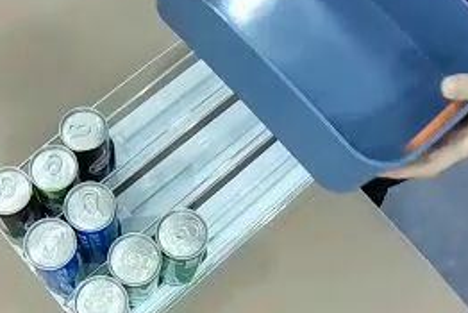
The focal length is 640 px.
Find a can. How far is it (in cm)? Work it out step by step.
Position in the image: (50, 240)
Opposite edges: (31, 261), (77, 254)
Size in the image = √((77 - 31)² + (261 - 254)²) = 47 px
Actual size ≈ 4.5 cm
Depth = focal length · actual size / size in the image = 640 · 4.5 / 47 = 61.3 cm
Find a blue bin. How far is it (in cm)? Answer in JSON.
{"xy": [336, 31], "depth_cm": 60.3}
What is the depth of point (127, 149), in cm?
79.4
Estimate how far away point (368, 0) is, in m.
0.60
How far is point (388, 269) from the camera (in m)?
0.76
